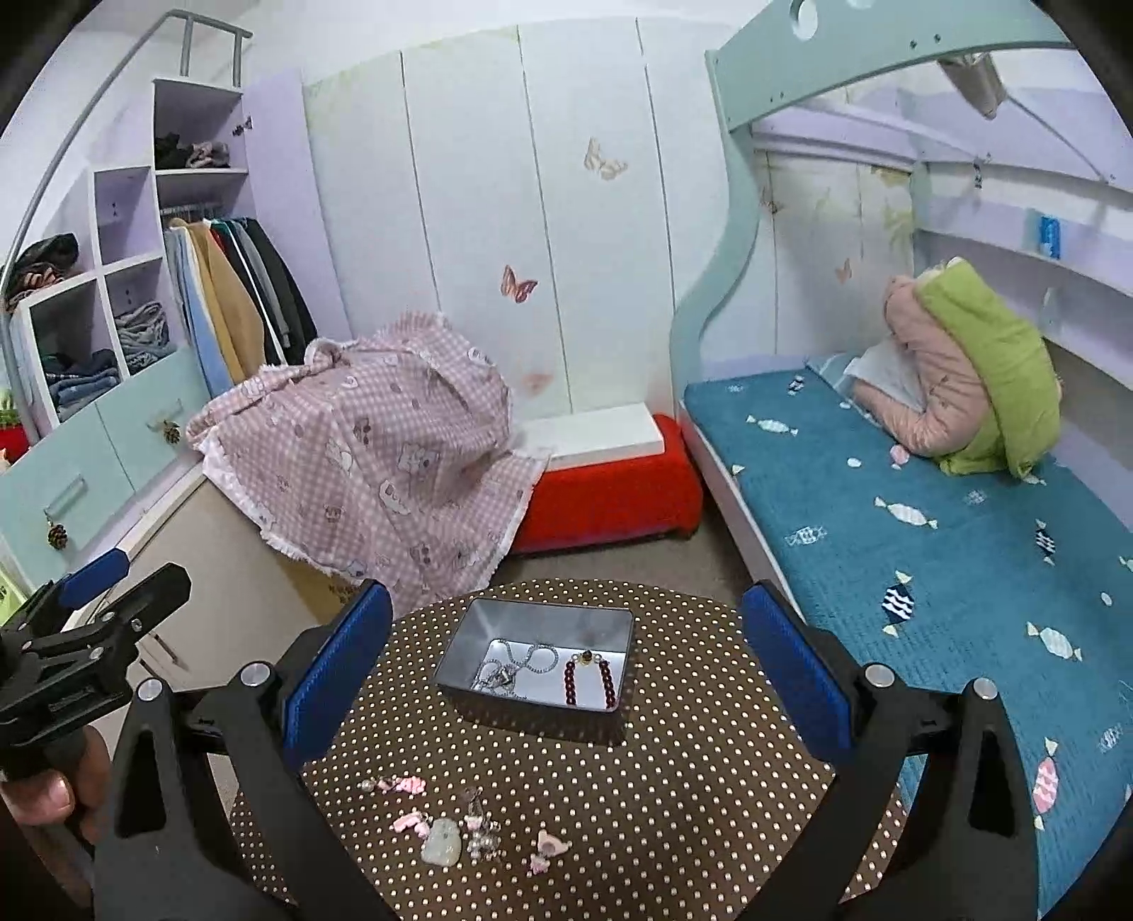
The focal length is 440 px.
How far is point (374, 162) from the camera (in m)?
1.108
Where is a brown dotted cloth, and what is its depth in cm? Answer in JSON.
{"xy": [678, 820], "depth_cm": 22.4}
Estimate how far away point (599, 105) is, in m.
1.057
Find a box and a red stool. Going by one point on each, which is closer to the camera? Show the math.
Box: pixel (532, 641), depth ≈ 38.6 cm
Red stool: pixel (643, 496), depth ≈ 136.4 cm
Depths: 38.6 < 136.4
Closer: box
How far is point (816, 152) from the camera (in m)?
1.068
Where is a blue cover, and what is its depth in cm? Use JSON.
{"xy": [843, 561], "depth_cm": 72.6}
